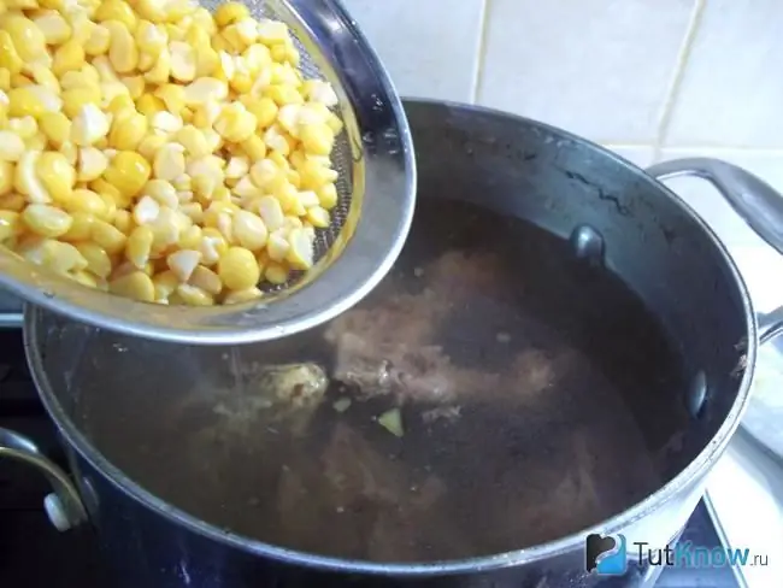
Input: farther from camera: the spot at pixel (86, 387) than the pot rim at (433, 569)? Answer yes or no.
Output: yes
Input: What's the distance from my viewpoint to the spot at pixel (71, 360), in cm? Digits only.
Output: 62.2
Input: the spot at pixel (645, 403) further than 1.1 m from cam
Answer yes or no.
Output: no
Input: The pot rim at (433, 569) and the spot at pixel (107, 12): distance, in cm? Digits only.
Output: 25.1
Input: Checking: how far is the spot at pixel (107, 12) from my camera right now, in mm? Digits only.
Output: 543
